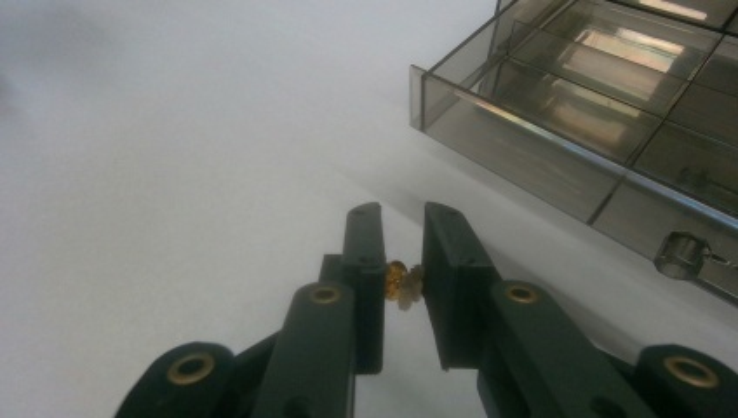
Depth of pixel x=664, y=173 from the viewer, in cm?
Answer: 16.2 centimeters.
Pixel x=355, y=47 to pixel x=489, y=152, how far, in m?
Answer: 0.160 meters.
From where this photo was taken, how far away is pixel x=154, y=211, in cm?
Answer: 18.4 centimeters.
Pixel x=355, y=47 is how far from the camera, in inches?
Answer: 10.2 inches.
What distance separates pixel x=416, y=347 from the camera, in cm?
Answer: 14.0 centimeters.
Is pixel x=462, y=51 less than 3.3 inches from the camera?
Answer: No.
